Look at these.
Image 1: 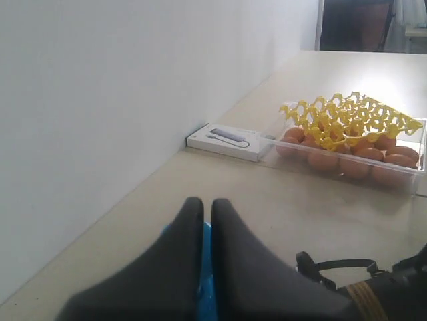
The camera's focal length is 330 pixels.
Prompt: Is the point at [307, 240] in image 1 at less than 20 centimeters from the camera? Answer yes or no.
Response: No

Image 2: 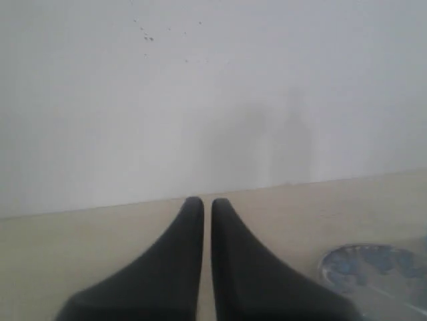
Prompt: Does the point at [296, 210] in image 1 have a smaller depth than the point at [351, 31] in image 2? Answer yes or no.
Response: Yes

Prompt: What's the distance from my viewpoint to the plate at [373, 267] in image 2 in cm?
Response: 47.8 centimeters

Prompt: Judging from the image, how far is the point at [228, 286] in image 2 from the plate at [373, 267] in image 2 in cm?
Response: 49.9 centimeters

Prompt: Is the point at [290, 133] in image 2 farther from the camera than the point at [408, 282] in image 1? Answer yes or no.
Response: Yes

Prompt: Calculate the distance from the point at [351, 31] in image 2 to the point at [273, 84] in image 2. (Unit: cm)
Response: 18.0 centimeters

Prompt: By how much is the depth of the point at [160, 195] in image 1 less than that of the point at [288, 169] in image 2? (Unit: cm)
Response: 17.0 centimeters

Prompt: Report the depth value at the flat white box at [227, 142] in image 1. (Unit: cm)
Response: 67.0 centimeters

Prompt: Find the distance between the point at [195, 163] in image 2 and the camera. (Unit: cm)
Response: 67.9 centimeters

